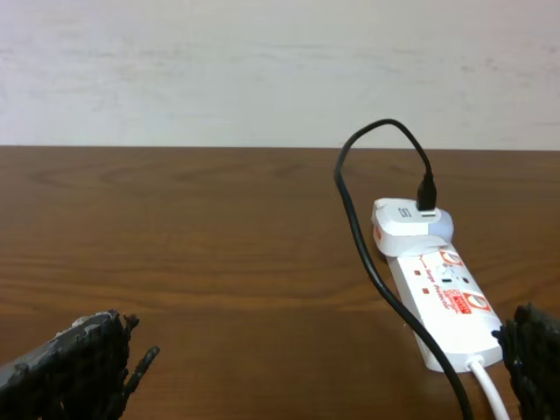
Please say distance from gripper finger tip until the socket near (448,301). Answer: I estimate 23.2 centimeters.
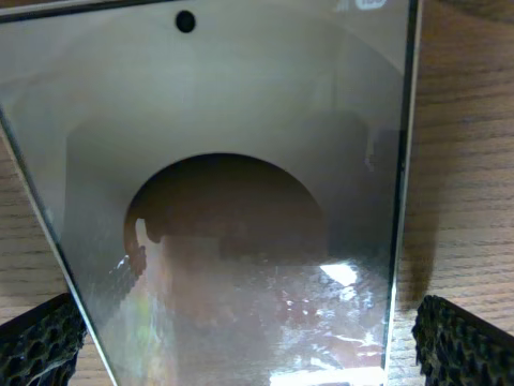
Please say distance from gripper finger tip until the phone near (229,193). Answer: I estimate 4.1 centimeters.
